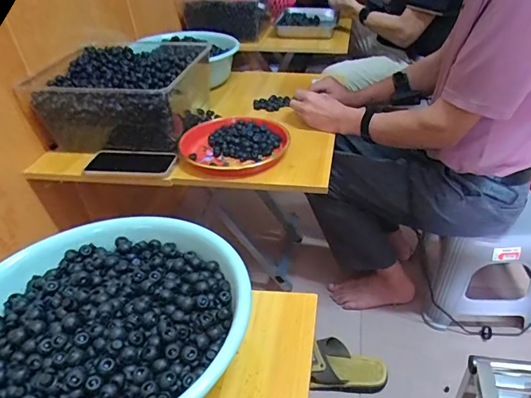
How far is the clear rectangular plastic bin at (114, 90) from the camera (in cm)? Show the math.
Endpoints: (16, 93), (209, 89)
Actual span ≈ 42.5 cm
Span in the image = √((209 − 16)² + (93 − 89)²) = 193 px
Focal length ≈ 420 px
Distance = focal length × actual span / span in the image = 420 × 42.5 / 193 = 92.5 cm
